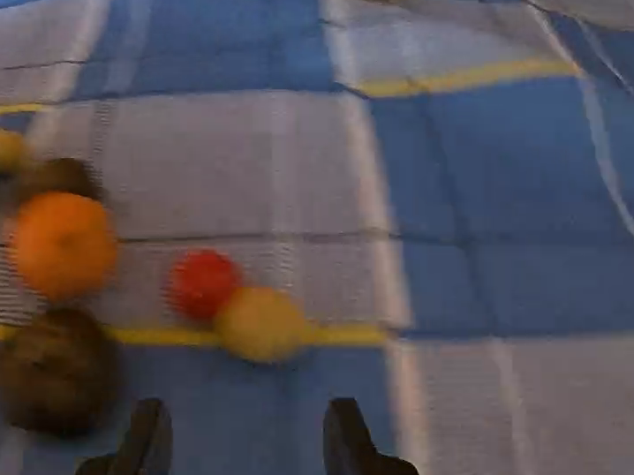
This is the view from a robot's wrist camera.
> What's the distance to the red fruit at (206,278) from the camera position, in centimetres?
Approx. 18.7 centimetres.
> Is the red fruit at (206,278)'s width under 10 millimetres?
No.
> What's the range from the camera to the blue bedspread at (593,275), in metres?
Approx. 0.201 metres.
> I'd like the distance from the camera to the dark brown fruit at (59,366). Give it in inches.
Approx. 6.4 inches.
